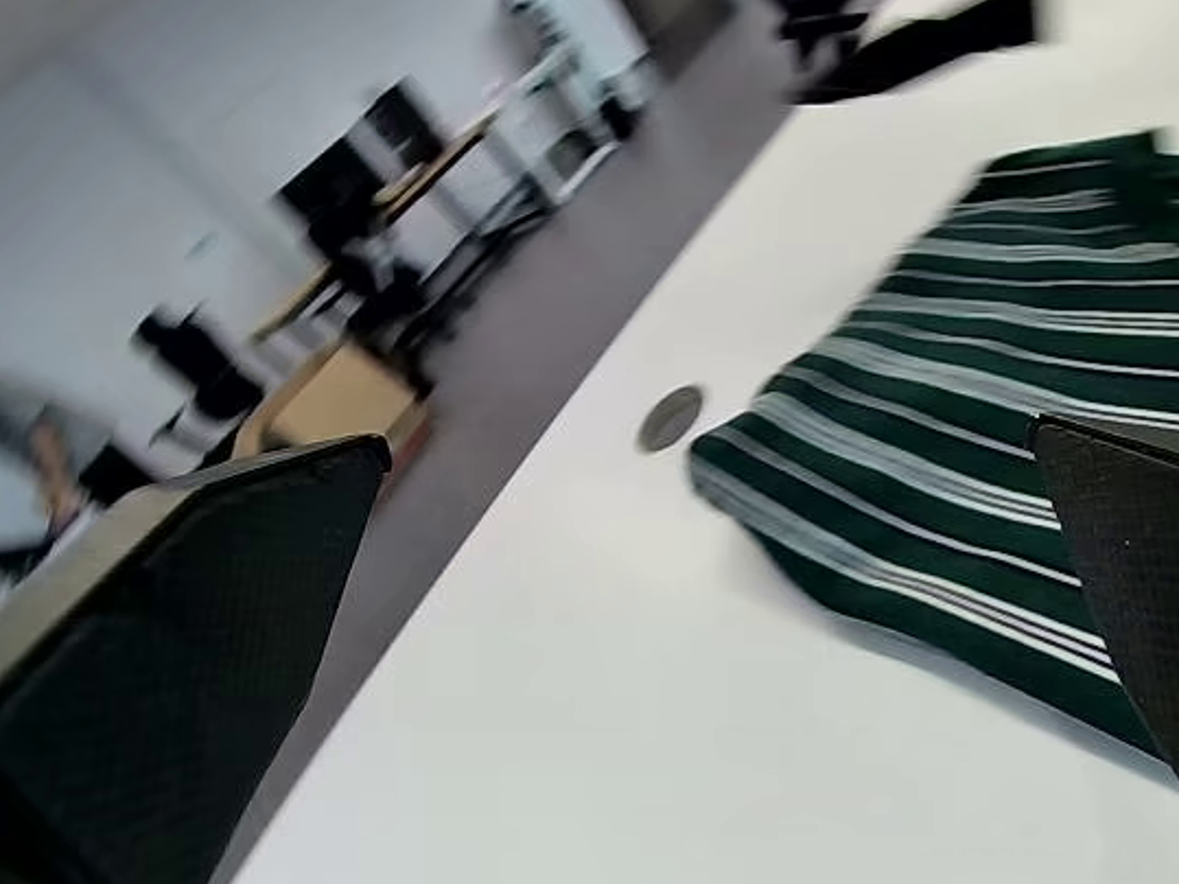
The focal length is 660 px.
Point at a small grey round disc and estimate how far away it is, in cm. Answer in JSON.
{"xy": [670, 419], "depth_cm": 42.4}
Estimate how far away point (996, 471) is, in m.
0.260
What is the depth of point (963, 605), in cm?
23.3
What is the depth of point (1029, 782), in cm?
19.2
